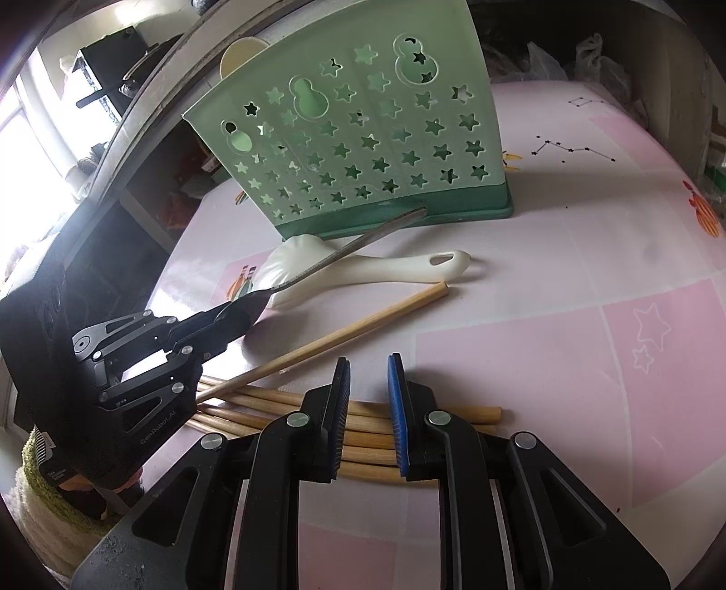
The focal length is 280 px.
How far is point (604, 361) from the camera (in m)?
0.089
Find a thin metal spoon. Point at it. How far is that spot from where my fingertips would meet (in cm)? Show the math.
Where the fingertips would meet: pixel (373, 375), depth: about 12.9 cm
Thin metal spoon: pixel (344, 249), depth: about 17.0 cm
Forward = object depth - fingertip depth = 17.0 - 12.9 = 4.1 cm
Right of the fingertips: about -1.8 cm
Down from the fingertips: about -6.7 cm
Straight-line distance = sqrt(forward^2 + right^2 + down^2) = sqrt(4.1^2 + (-1.8)^2 + (-6.7)^2) = 8.1 cm
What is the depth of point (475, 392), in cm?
10.9
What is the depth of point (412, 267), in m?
0.152
